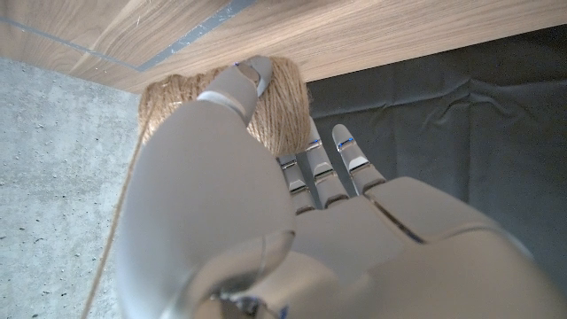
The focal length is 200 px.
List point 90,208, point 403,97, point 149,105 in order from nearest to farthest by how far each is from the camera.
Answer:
point 149,105
point 403,97
point 90,208

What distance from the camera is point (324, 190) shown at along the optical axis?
0.393ft

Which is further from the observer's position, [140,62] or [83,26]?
[140,62]

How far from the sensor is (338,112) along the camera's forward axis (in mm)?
446

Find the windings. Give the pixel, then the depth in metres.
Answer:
[221, 93], 0.079 metres

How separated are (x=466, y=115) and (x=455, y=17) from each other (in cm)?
13.6

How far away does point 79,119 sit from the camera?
565 millimetres

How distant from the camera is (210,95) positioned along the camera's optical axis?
78 millimetres

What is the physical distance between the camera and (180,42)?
36.3 centimetres

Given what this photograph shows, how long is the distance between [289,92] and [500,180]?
1.204ft

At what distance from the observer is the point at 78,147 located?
0.565 meters

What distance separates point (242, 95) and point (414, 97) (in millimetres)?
392

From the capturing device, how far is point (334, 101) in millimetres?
454

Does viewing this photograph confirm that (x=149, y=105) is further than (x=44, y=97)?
No

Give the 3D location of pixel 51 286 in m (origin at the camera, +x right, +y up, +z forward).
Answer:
(-0.611, -0.302, 0.531)

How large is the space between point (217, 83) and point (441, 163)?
0.390m

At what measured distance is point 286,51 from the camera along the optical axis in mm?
373

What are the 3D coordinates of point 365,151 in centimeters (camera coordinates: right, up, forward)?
(17.9, 2.6, 40.8)
